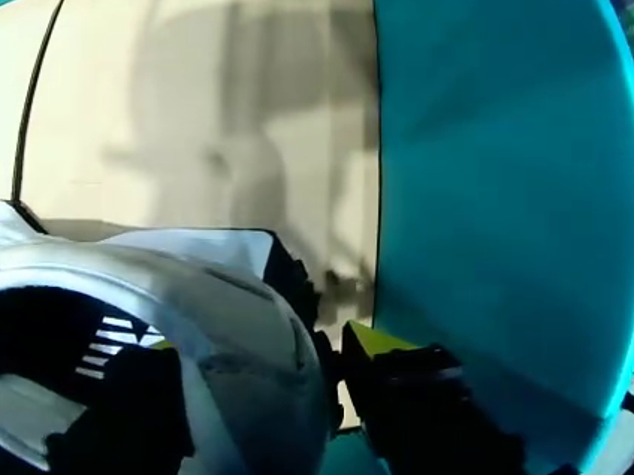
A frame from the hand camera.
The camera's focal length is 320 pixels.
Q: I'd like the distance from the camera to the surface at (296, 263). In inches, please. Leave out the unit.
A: 6.1
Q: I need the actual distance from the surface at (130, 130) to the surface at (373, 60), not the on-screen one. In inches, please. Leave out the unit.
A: 5.5
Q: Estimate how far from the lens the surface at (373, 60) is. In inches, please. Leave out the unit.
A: 6.3
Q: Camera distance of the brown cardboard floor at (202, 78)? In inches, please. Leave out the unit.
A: 5.6
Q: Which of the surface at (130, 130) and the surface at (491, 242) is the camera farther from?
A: surface at (130, 130)
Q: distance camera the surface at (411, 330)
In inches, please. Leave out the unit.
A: 5.2
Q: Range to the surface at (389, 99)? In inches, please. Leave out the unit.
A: 5.9
